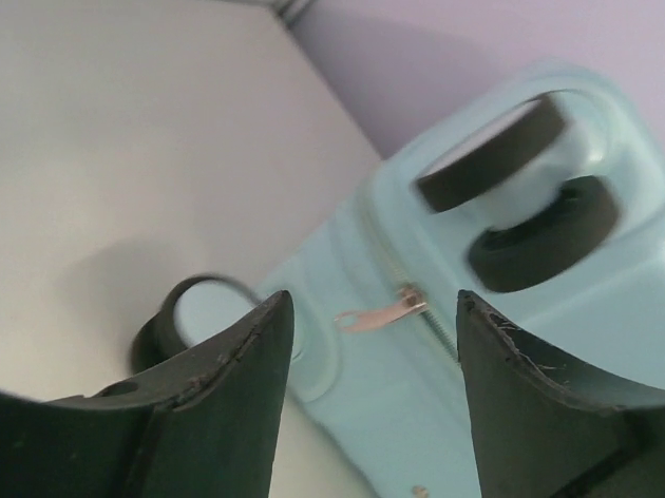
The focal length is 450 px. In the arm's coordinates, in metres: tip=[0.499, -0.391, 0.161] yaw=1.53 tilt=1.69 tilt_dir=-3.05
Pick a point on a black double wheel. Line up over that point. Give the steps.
Black double wheel: pixel (547, 229)
Spot straight below the gripper: (155, 441)
Gap right in the image ≈ 0.023 m
Gap up in the image ≈ 0.012 m
Image right, in the arm's axes = (cos(yaw), sin(yaw)) = (cos(1.53), sin(1.53)) = (0.041, 0.999)
Image up, in the arm's axes = (-sin(yaw), cos(yaw)) = (-0.999, 0.041)
Move = gap right * image right + gap up * image up = 0.023 * (0.041, 0.999) + 0.012 * (-0.999, 0.041) = (-0.011, 0.023) m
New position = tip + move = (0.499, -0.391) + (-0.011, 0.023) = (0.488, -0.368) m
Length of the move = sqrt((-0.011)^2 + 0.023^2) = 0.025 m
Lined up before moving (within 0.02 m)? 0.025 >= 0.02, so no
